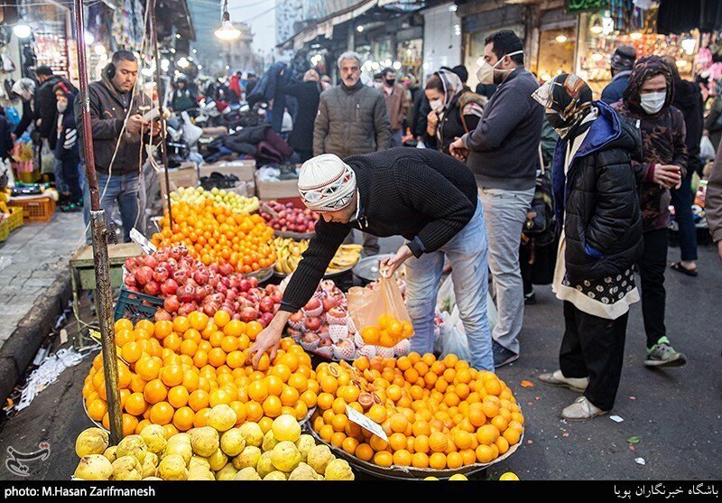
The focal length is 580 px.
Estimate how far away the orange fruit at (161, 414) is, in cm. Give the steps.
Edge pixels: (149, 411), (174, 411)
True size ≈ 11.4 cm
Apparent size = 174 - 149 = 25 px
Distance = focal length × true size / apparent size = 580 × 11.4 / 25 = 264.5 cm
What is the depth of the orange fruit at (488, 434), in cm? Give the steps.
Edge pixels: (475, 434), (499, 434)
True size ≈ 11.2 cm
Apparent size = 499 - 475 = 24 px
Distance = focal length × true size / apparent size = 580 × 11.2 / 24 = 270.7 cm
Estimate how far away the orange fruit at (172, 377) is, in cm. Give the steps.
Edge pixels: (160, 376), (183, 376)
True size ≈ 11.1 cm
Apparent size = 183 - 160 = 23 px
Distance = focal length × true size / apparent size = 580 × 11.1 / 23 = 279.9 cm
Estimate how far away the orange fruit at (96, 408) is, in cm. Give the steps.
Edge pixels: (96, 398), (96, 421)
True size ≈ 10.8 cm
Apparent size = 421 - 398 = 23 px
Distance = focal length × true size / apparent size = 580 × 10.8 / 23 = 272.3 cm
